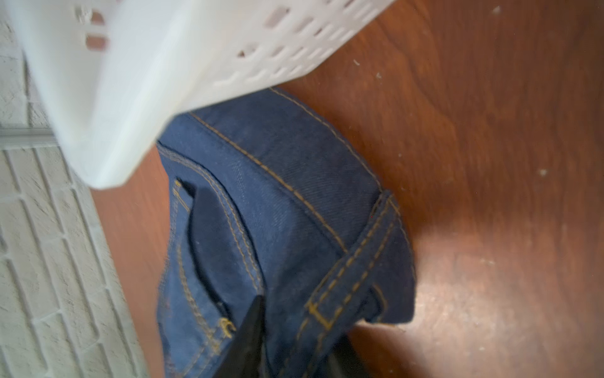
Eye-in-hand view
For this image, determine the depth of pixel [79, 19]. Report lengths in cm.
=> 7
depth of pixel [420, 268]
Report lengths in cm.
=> 11
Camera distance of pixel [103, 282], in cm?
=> 61
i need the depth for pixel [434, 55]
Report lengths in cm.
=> 9
